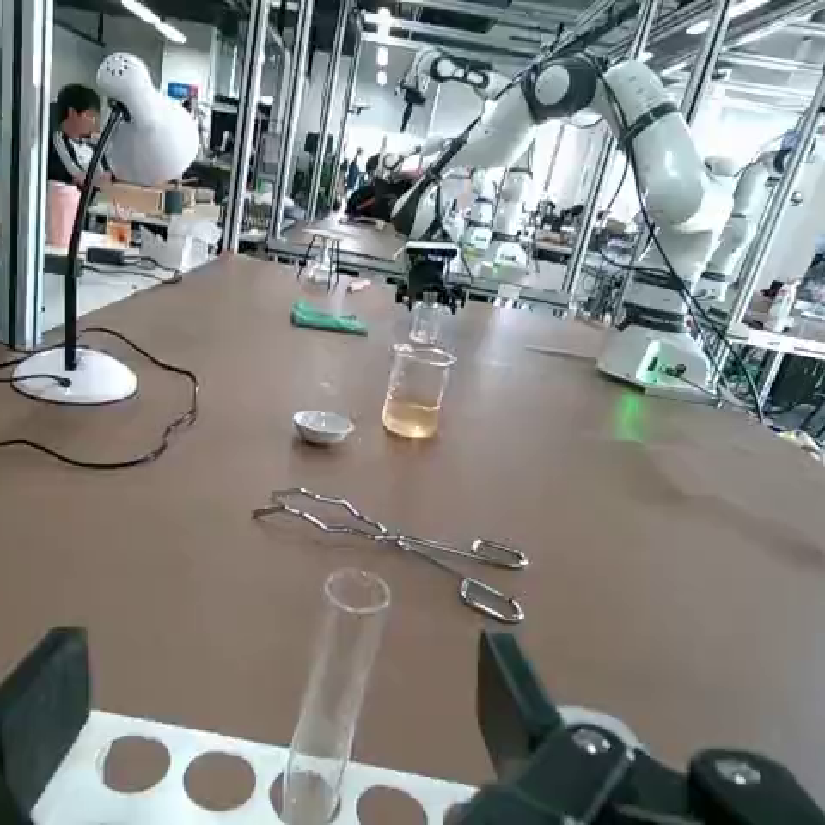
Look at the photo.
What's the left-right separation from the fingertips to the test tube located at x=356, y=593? Right by 17 mm
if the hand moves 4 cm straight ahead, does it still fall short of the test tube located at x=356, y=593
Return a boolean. False
